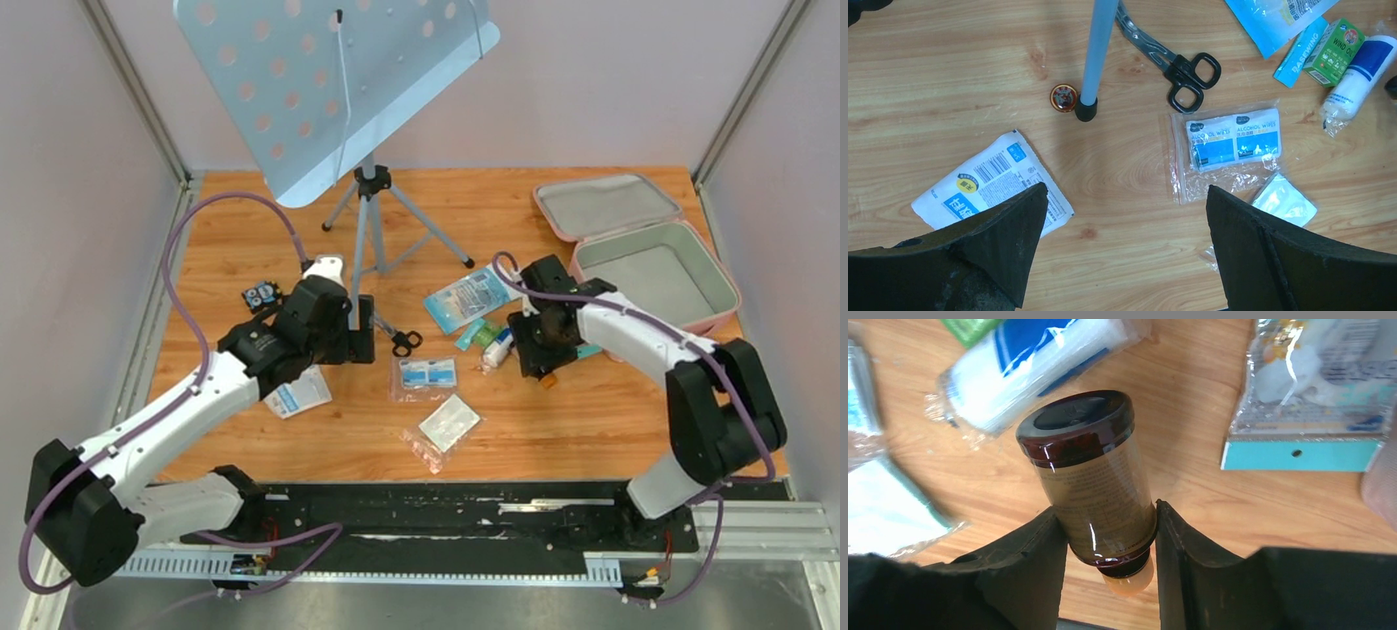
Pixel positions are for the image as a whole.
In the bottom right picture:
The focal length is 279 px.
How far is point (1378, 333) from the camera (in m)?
0.11
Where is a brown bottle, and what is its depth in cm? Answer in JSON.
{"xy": [1088, 468], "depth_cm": 9.9}
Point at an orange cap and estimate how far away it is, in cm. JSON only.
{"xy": [1127, 580], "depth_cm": 13.3}
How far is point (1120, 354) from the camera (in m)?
0.13
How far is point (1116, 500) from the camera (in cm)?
10.8
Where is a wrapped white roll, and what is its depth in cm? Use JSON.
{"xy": [1036, 365], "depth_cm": 10.9}
